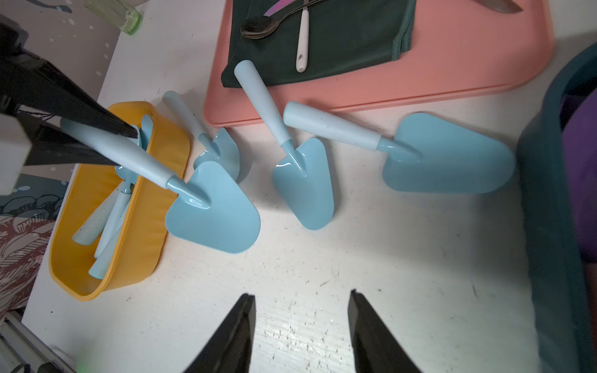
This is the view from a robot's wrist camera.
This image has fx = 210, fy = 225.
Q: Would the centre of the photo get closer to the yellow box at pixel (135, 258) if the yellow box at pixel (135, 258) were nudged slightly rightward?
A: Yes
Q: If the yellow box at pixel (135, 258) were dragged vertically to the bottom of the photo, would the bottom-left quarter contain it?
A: Yes
